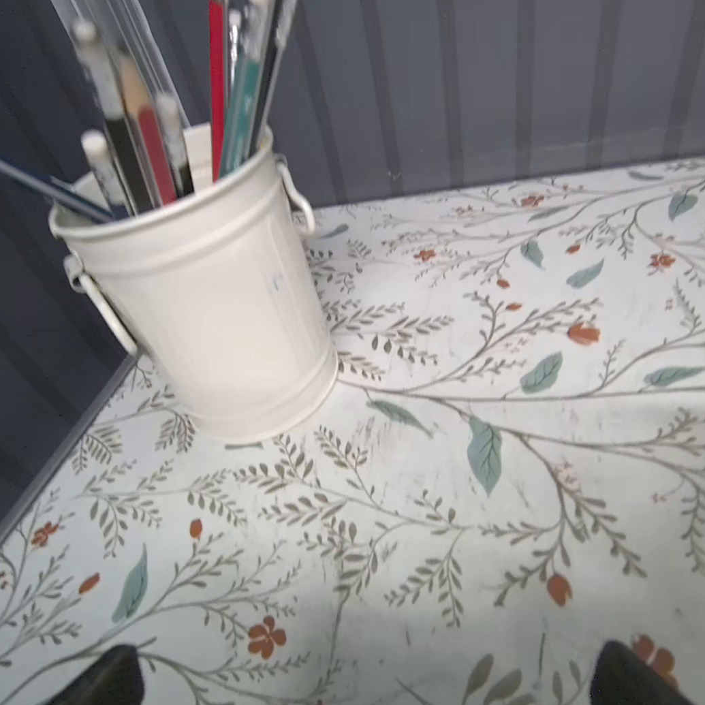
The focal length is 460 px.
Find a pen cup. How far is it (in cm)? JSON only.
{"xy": [194, 276], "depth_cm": 17.8}
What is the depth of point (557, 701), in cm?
13.9
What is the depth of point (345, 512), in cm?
19.9
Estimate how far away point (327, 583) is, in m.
0.180
